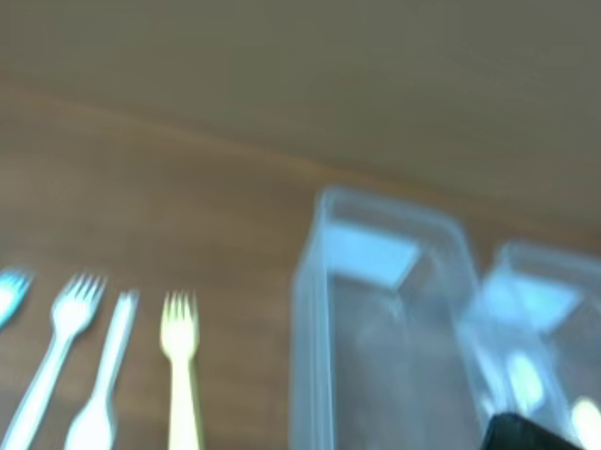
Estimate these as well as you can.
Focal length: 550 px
1. Which is at a greater distance from the camera, point (99, 345) or point (187, 27)?
Point (187, 27), by depth.
2. Compared with point (583, 173), is point (66, 330) closer to the camera?
yes
3. Report the depth value at point (80, 134). Report lengths in meters.
It's about 0.580 m away.
4. Depth of point (589, 120) from the viewer in meters?
Around 0.661 m.
5. Measure the straight-line distance from point (589, 120) to point (583, 173). Report lengths in meters.
approx 0.075 m
6. please estimate depth for point (464, 115)
Report lengths in meters.
Its depth is about 0.657 m.
